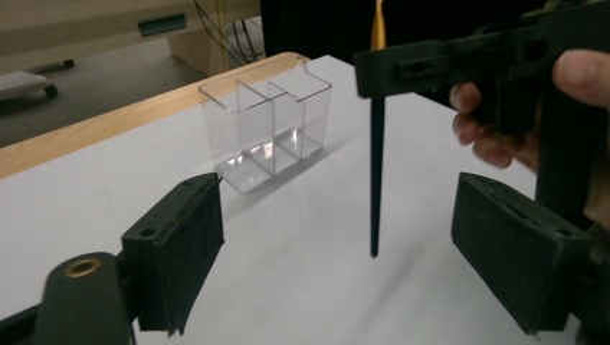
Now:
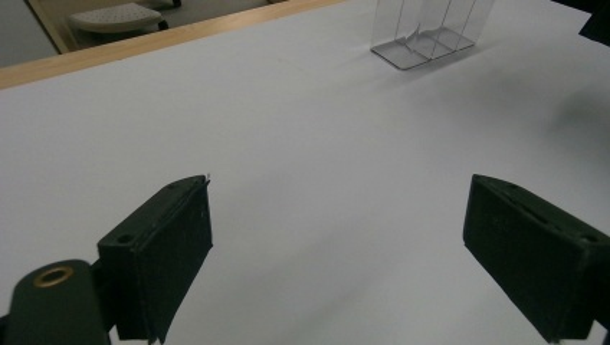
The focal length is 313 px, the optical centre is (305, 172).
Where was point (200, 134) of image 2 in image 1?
out of view
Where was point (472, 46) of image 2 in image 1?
[320, 150]
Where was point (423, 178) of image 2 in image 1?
out of view
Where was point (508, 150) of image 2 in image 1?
[338, 288]
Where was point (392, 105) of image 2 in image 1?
[226, 245]
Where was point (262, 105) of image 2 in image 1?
hidden
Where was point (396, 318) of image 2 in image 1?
out of view
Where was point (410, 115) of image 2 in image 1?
[244, 256]
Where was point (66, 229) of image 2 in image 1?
out of view
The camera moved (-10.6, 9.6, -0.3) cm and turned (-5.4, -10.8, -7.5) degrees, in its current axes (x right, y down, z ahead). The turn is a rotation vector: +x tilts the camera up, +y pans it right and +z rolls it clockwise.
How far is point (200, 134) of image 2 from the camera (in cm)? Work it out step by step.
Same point in image 1: out of view, so can't triangulate
Depth by eye ~ 27.0 cm
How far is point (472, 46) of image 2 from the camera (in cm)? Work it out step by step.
Same point in image 1: (320, 150)
Lens distortion: small
Corrected for the turn = (320, 150) rotated by (5.4, 10.8, 7.5) degrees = (386, 125)
Parallax in x = 386 - 472 = -86 px
Pixels from centre = 386 - 305 = 81 px
Depth = (focal length * move right - pixels from centre * move ahead) / parallax = (313 * (-10.6) - 81 * (-0.3)) / (-86) = (-3317.8 - (-24.3)) / (-86) = -3293.5 / (-86) = 38.3 cm
